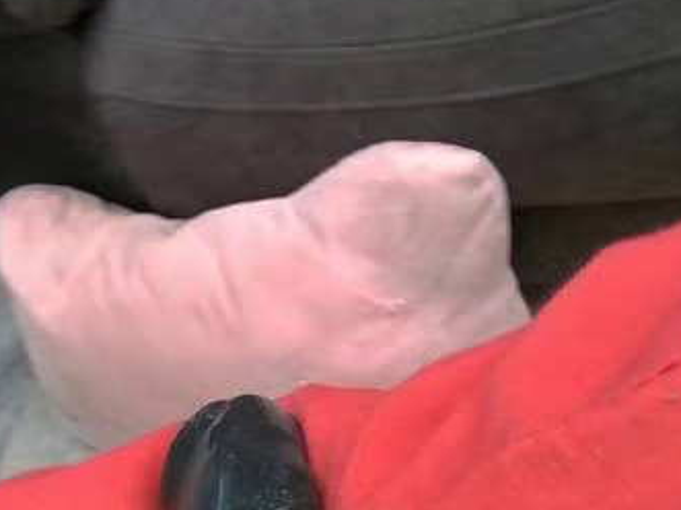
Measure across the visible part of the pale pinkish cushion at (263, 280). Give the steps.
Actual size ≈ 36.7 cm
Opposite edges: (21, 325), (509, 235)
Apparent size = √((509 - 21)² + (325 - 235)²) = 496 px
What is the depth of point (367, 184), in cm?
51.5
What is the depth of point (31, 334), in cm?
65.9
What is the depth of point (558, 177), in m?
0.54
